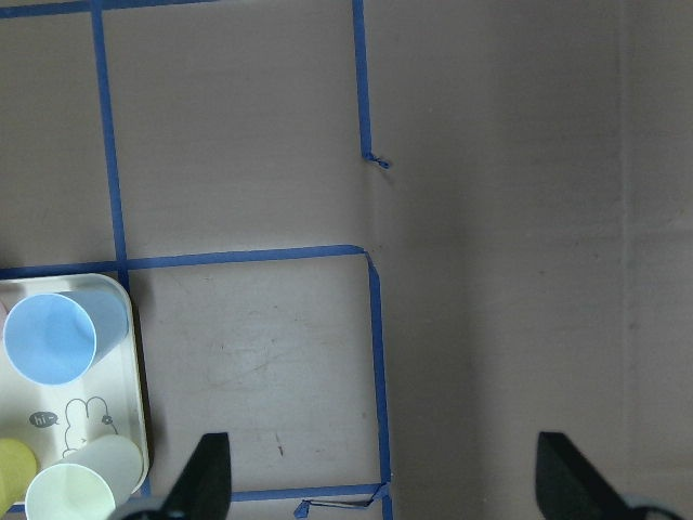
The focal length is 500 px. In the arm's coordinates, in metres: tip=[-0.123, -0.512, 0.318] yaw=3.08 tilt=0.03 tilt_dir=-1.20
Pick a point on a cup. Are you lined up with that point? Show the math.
Cup: pixel (59, 333)
Spot straight below the gripper: (367, 296)
Offset right in the image ~ -0.283 m
Offset up in the image ~ -0.028 m
Image right, in the arm's axes = (cos(yaw), sin(yaw)) = (cos(3.08), sin(3.08)) = (-0.998, 0.062)
Image up, in the arm's axes = (-sin(yaw), cos(yaw)) = (-0.062, -0.998)
Move = offset right * image right + offset up * image up = -0.283 * (-0.998, 0.062) + (-0.028) * (-0.062, -0.998) = (0.284, 0.010) m
Target = tip + move = (-0.123, -0.512) + (0.284, 0.010) = (0.161, -0.502) m
Length of the move = sqrt(0.284**2 + 0.010**2) = 0.284 m
Lined up (within 0.02 m)? 0.284 >= 0.02, so no
